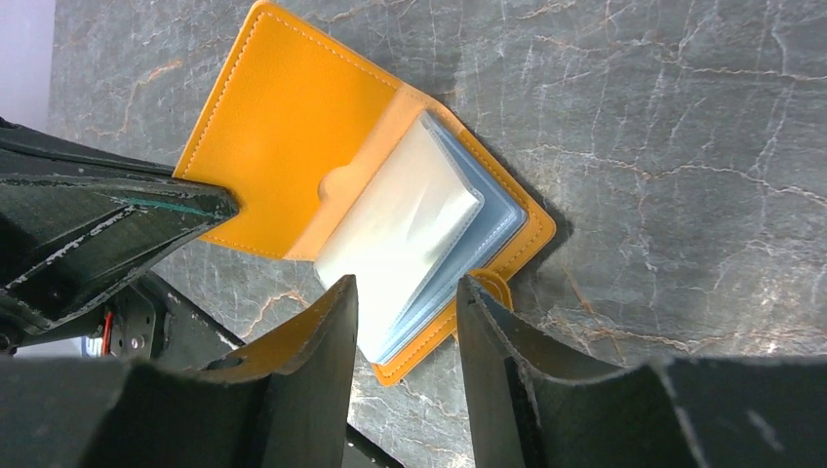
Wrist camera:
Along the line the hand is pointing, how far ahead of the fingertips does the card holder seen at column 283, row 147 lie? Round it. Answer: Roughly 5 centimeters.
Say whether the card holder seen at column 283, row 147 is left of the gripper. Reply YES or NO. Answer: YES.
